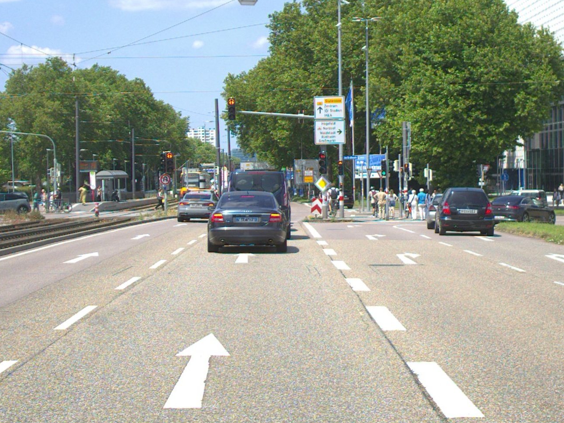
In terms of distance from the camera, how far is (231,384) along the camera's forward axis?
444 inches

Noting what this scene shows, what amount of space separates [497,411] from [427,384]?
137 cm

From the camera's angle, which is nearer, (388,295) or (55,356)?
(55,356)

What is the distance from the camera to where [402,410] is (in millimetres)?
9973

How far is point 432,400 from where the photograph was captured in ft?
34.1

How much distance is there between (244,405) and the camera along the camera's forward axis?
1020 centimetres

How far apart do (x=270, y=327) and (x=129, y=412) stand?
603cm

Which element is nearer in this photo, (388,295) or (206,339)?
(206,339)

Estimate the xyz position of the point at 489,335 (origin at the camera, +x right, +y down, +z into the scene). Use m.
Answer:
(2.09, 1.24, 15.04)

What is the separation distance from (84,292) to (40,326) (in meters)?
4.91

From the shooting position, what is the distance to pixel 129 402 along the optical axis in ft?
34.2

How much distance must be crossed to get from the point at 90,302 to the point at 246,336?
465 cm

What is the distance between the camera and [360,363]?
42.0 feet

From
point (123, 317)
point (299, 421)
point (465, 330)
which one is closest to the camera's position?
point (299, 421)

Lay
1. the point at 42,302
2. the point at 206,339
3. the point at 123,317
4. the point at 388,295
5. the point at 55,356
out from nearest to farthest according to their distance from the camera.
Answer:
the point at 55,356 < the point at 206,339 < the point at 123,317 < the point at 42,302 < the point at 388,295

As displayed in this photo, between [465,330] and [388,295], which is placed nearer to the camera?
[465,330]

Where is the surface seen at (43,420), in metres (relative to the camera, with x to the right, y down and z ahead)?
(-1.54, 1.34, 9.64)

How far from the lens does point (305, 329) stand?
1566 centimetres

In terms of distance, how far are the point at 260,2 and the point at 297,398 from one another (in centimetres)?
4196

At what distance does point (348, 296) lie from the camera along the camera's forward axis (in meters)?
20.3

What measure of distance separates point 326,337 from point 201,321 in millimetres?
2073

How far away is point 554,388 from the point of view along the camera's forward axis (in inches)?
440

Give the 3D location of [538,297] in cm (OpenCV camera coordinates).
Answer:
(352, 117, 2048)
